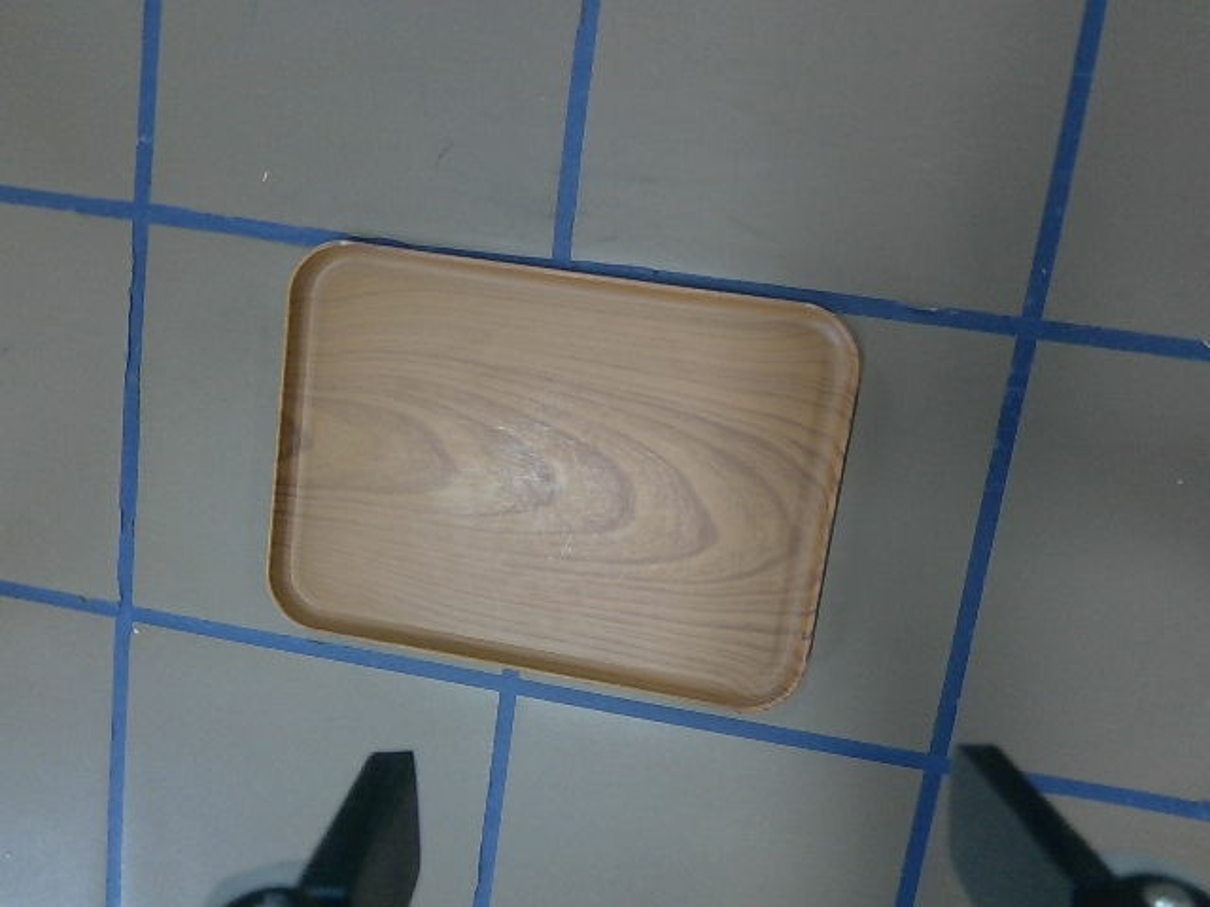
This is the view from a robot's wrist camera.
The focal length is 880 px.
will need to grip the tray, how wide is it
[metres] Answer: 0.315
